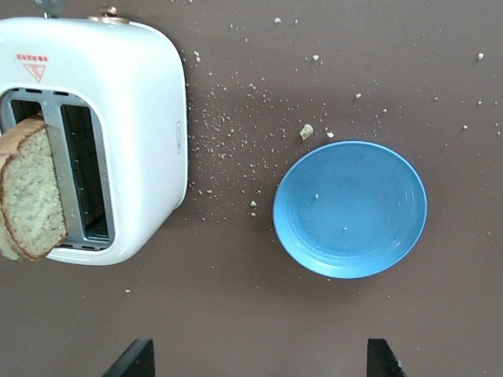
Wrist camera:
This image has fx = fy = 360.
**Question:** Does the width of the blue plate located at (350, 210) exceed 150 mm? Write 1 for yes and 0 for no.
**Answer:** 1

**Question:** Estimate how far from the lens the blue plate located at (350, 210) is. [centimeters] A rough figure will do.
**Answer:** Maybe 49 cm.

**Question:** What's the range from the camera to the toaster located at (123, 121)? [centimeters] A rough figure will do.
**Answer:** It's about 30 cm away.

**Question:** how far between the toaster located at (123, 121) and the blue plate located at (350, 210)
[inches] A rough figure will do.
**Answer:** Roughly 12 in in a straight line.

